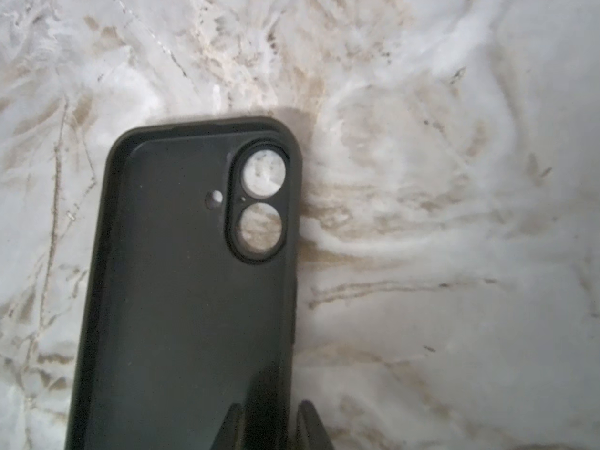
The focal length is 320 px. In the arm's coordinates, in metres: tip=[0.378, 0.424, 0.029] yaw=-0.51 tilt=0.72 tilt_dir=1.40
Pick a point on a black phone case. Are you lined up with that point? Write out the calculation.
Black phone case: pixel (188, 328)
Spot straight below the gripper: (272, 417)
Offset right in the image ≈ -0.030 m
Offset up in the image ≈ 0.025 m
Image right, in the arm's axes = (cos(yaw), sin(yaw)) = (cos(-0.51), sin(-0.51)) = (0.873, -0.488)
Image up, in the arm's axes = (-sin(yaw), cos(yaw)) = (0.488, 0.873)
Move = offset right × image right + offset up × image up = -0.030 × (0.873, -0.488) + 0.025 × (0.488, 0.873) = (-0.014, 0.036) m
Goal = tip + move = (0.378, 0.424) + (-0.014, 0.036) = (0.364, 0.460) m
Length of the move = √((-0.014)² + 0.036²) = 0.039 m
Lined up (within 0.02 m)? 0.039 ≥ 0.02, so no
